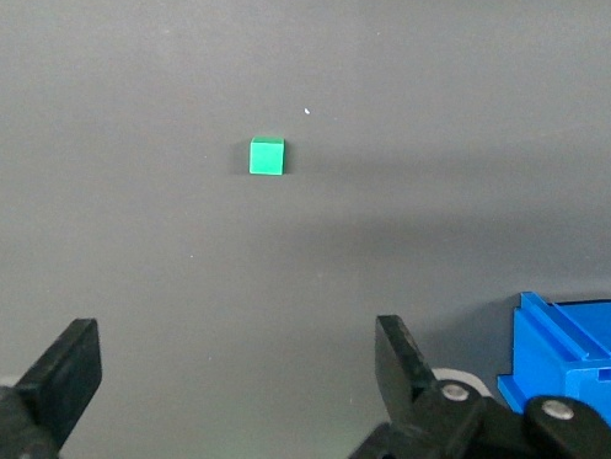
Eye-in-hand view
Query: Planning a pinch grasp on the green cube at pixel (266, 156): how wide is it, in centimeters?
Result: 4.0
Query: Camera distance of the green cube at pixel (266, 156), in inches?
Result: 20.6
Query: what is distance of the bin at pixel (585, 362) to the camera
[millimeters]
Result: 451
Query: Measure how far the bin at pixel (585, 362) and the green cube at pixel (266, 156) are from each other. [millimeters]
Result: 372
